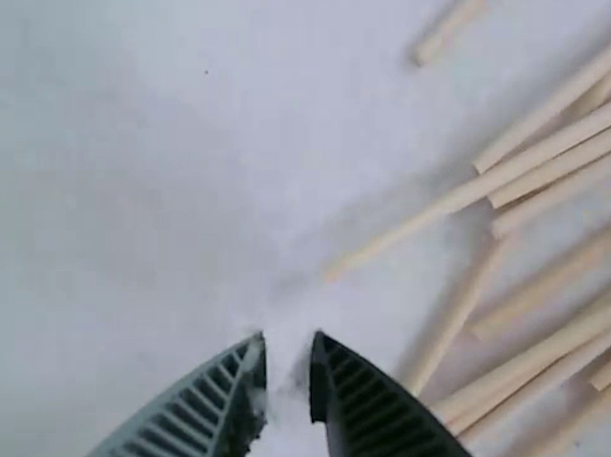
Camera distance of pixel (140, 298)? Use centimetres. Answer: Maybe 17.0 cm.
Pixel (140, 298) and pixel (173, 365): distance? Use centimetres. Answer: Roughly 2.2 cm in a straight line.
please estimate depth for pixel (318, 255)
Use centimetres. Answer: It's 16.9 cm away.
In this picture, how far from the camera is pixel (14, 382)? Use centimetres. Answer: Depth: 17.2 cm.
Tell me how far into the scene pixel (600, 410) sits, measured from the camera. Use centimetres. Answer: 16.2 cm from the camera.
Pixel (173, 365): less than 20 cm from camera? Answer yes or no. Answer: Yes
